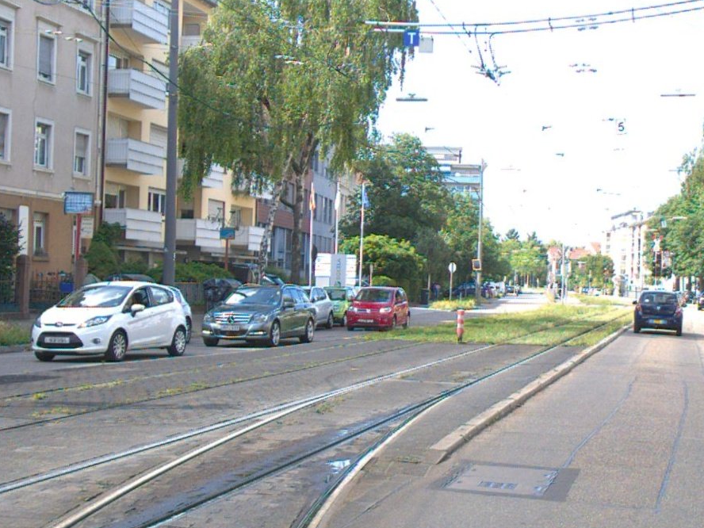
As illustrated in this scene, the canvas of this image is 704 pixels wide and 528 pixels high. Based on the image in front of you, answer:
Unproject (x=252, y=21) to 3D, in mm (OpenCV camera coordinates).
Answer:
(-3446, -8023, 44433)

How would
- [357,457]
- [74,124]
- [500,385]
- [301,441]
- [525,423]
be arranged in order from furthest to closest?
[74,124] > [500,385] > [525,423] > [301,441] > [357,457]

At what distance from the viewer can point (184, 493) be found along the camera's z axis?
9050 mm

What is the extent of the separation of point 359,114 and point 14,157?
13045mm

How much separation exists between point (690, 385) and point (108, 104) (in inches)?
1496

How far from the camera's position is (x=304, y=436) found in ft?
40.9

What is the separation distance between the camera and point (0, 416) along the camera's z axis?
1352cm

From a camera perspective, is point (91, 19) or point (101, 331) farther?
point (91, 19)

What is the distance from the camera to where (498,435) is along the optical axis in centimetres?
1287

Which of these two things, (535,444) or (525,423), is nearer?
(535,444)

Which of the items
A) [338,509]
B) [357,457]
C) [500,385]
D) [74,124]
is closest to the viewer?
[338,509]

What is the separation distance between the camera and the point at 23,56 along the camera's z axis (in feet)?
156

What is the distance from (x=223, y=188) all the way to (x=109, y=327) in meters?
42.0

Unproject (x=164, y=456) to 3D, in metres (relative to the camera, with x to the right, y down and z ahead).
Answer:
(-1.59, 1.56, 10.92)

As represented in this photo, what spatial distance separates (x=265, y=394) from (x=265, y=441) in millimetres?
4637

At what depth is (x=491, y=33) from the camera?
88.4 ft

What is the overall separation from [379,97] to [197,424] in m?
35.4

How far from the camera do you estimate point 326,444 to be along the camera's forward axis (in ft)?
39.0

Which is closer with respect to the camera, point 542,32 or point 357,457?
point 357,457

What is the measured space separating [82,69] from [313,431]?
1684 inches

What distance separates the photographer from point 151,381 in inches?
710

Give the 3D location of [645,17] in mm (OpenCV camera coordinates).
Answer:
(6044, -4834, 26289)

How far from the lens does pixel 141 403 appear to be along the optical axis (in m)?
15.2
